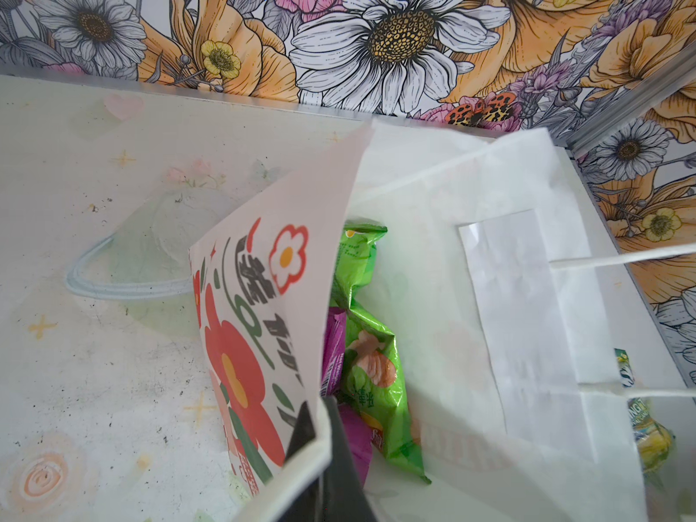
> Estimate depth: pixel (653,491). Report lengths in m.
Roughly 0.469 m from the viewpoint.
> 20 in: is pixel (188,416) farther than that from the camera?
No
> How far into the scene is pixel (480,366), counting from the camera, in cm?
22.1 cm or so.
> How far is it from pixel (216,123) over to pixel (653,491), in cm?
Estimated: 81.4 cm.
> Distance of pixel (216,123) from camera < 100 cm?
Yes
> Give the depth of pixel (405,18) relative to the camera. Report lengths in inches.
About 17.6 in.
